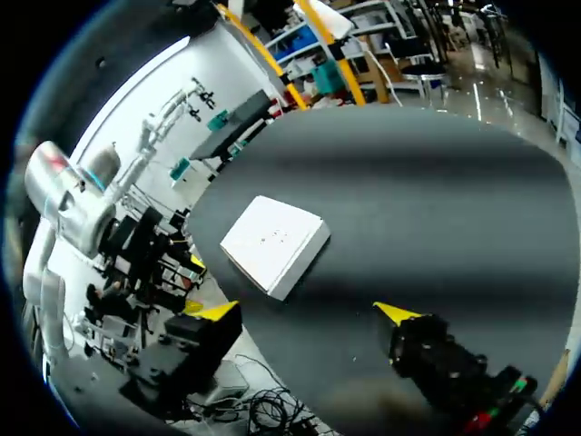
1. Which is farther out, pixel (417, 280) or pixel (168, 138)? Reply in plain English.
Pixel (168, 138) is deeper.
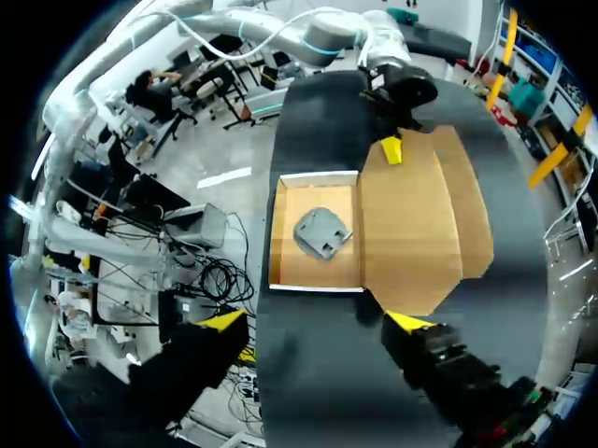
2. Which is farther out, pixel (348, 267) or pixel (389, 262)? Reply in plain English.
Pixel (348, 267) is deeper.
